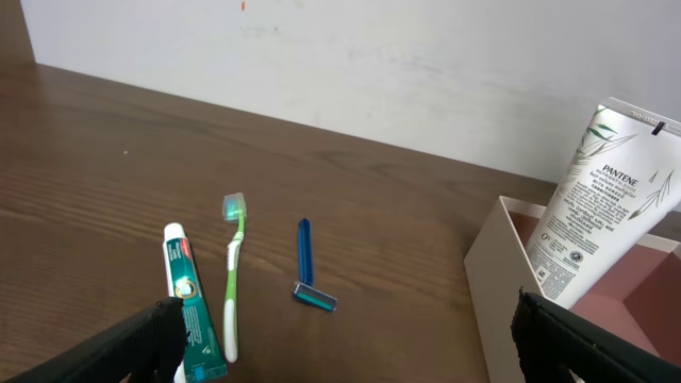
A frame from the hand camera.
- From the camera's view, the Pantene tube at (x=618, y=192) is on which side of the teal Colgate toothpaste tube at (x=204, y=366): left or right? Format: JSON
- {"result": "right"}
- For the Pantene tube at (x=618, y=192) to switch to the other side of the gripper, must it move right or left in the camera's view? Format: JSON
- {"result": "left"}
